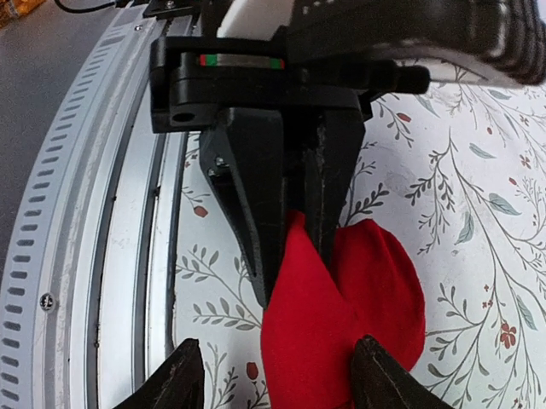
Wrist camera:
* **proximity winner the spot at pixel <246, 369> vs the spot at pixel <343, 377>:** The spot at pixel <343, 377>
* **the spot at pixel <389, 301> z-depth:** 0.12 meters
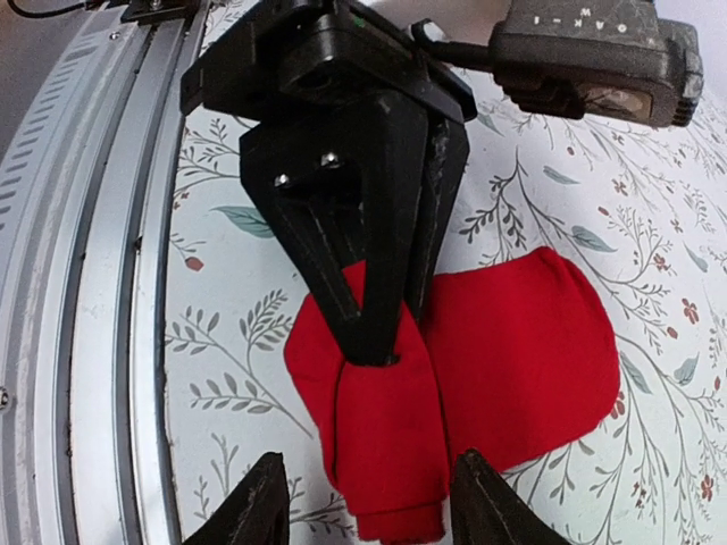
* **proximity winner the spot at pixel <136, 112> vs the spot at pixel <381, 235>:** The spot at pixel <381, 235>
* **the spot at pixel <516, 344> z-depth:** 0.15 meters
